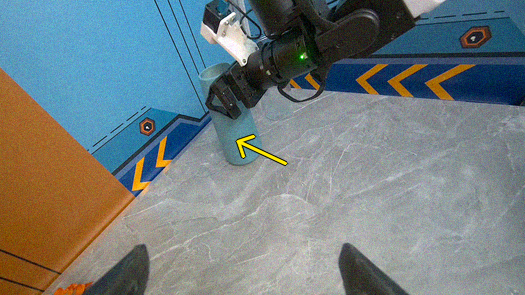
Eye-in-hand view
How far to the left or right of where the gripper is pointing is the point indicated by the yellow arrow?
left by 10 mm
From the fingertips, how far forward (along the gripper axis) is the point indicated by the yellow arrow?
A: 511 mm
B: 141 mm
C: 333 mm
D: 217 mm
C: 333 mm
